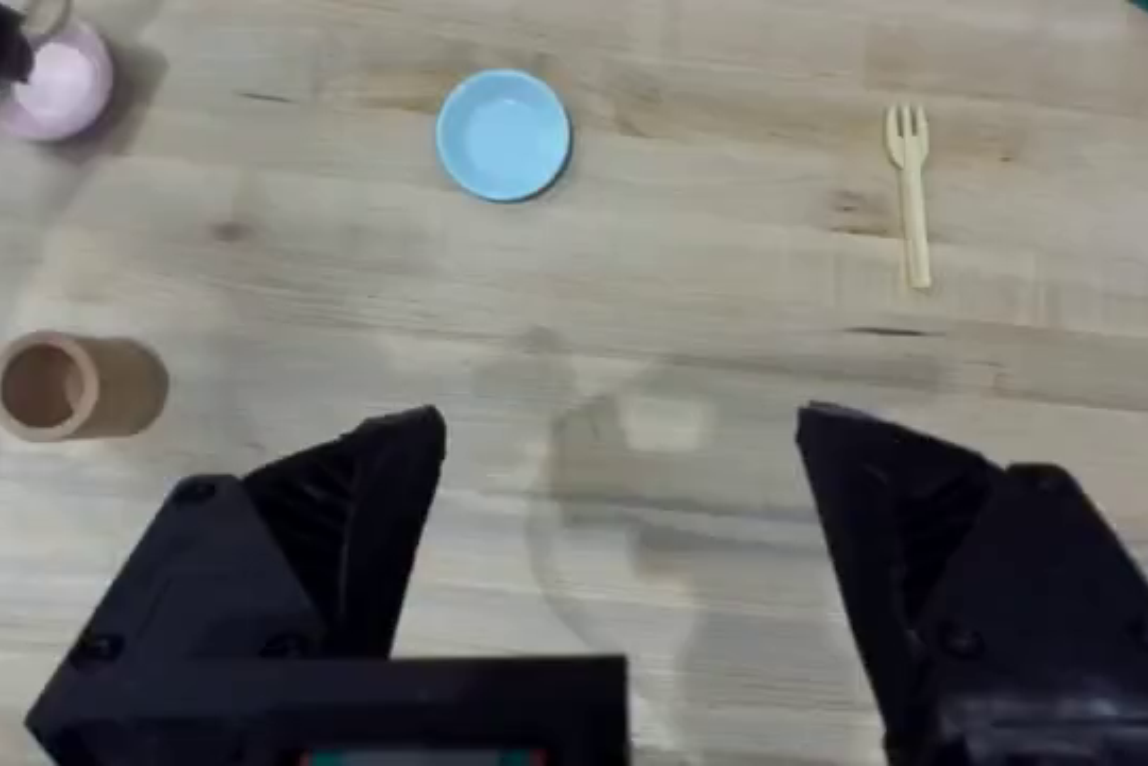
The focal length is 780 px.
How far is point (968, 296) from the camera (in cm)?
48.1
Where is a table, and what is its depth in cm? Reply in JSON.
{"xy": [668, 277], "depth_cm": 47.5}
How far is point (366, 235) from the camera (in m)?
0.470
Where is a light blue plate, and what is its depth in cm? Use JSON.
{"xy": [500, 135], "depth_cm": 47.0}
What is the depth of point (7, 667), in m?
0.454
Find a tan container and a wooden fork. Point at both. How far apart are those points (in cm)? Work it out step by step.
Tan container: at (73, 384), depth ~ 44.0 cm
Wooden fork: at (913, 190), depth ~ 47.7 cm
Gap in the image plane ~ 50.4 cm
Depth gap = 47.7 - 44.0 = 3.7 cm
Straight-line distance = sqrt(gap in the image plane**2 + depth gap**2) = sqrt(50.4**2 + 3.7**2) = 50.5 cm
